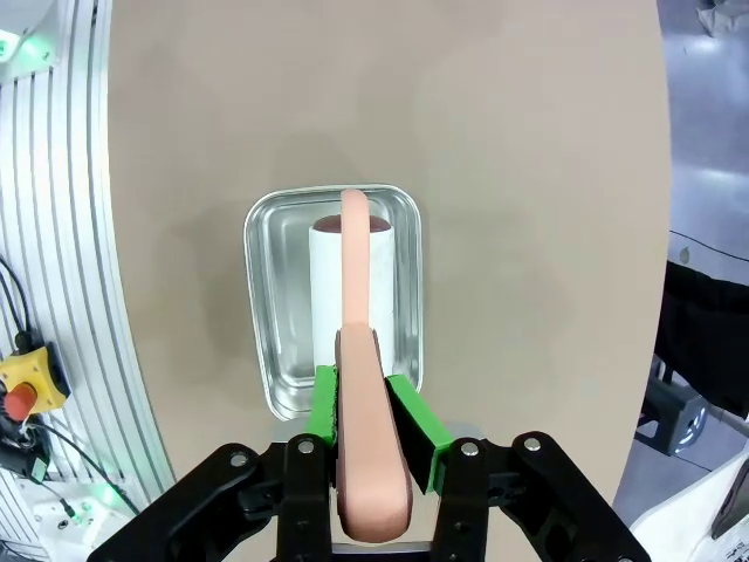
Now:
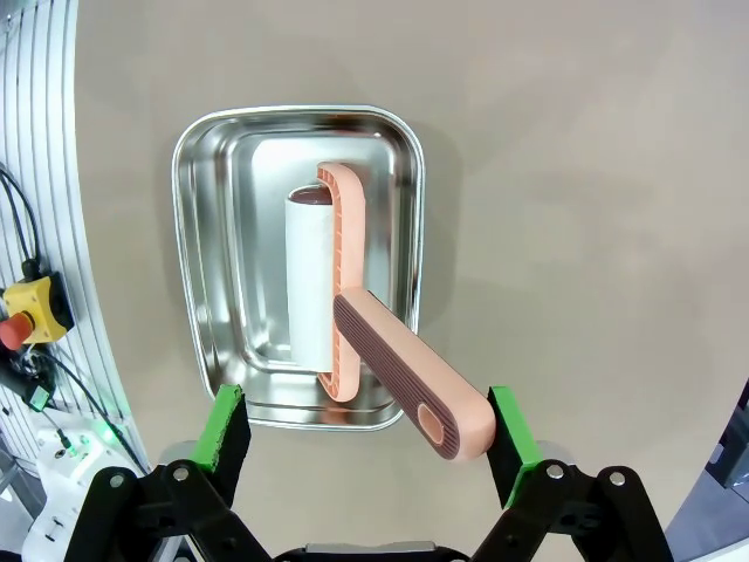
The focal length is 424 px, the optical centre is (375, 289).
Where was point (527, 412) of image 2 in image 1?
[493, 388]
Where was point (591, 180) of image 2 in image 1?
[515, 213]
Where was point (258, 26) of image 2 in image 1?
[277, 120]
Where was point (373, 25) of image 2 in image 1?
[363, 119]
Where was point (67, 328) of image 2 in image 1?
[65, 396]
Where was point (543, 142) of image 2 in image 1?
[480, 192]
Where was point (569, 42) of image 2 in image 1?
[493, 120]
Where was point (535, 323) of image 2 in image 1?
[489, 319]
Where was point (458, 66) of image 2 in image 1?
[421, 146]
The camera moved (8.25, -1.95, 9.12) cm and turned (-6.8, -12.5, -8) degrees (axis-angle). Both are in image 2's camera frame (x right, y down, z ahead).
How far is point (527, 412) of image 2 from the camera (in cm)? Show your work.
Same point in image 1: (493, 388)
Lens distortion: too large to triangulate
Estimated depth ≈ 30.9 cm
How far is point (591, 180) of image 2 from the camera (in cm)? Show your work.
Same point in image 1: (515, 213)
Lens distortion: too large to triangulate
Estimated depth ≈ 24.2 cm
